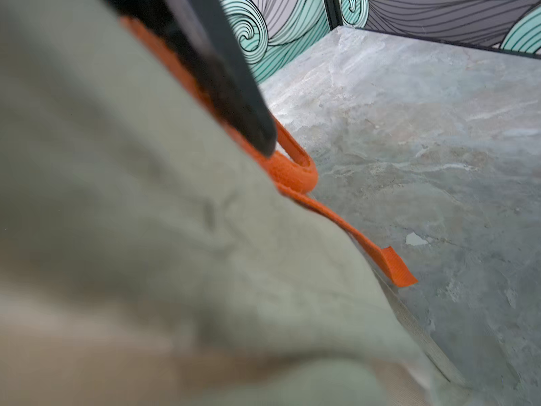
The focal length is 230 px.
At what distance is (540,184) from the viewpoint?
0.212m

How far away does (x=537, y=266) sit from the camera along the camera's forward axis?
0.592 ft

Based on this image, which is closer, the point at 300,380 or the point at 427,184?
the point at 300,380

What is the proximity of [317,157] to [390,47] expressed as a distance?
324 millimetres

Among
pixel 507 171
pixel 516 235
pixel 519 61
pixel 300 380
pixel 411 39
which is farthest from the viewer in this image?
pixel 411 39

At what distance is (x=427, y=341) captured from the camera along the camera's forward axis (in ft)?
0.616

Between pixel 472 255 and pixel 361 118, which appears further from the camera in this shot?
pixel 361 118

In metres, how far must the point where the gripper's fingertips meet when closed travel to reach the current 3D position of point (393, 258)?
0.187

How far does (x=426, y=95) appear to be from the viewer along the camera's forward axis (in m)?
0.350

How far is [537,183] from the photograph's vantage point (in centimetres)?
21.4

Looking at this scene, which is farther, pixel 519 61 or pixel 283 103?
pixel 283 103

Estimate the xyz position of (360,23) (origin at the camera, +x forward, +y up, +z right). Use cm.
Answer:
(59.1, 45.3, 24.7)

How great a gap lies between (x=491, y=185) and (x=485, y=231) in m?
0.058

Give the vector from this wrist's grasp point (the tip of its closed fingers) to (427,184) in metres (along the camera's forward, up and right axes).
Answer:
(0.172, 0.072, 0.187)

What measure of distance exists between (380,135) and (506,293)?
0.792 feet

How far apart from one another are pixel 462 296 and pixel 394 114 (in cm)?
27.2

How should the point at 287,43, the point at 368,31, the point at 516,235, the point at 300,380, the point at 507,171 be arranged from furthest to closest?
the point at 287,43 → the point at 368,31 → the point at 507,171 → the point at 516,235 → the point at 300,380

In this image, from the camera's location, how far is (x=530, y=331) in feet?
0.534

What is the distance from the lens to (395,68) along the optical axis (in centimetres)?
42.3

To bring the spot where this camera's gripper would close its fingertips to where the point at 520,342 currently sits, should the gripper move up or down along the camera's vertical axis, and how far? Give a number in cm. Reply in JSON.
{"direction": "down", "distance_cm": 5.4}

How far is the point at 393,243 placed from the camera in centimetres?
24.7

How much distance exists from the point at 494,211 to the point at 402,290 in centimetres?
12.7

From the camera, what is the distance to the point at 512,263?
0.624ft

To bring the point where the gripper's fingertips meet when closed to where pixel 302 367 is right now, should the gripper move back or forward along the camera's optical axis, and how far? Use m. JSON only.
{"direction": "back", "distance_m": 0.026}

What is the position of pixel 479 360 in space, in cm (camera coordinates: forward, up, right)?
(16.8, -11.9, 16.9)

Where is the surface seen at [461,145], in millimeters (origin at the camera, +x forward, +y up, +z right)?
(275, 71, 251)

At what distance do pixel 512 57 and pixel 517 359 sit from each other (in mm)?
399
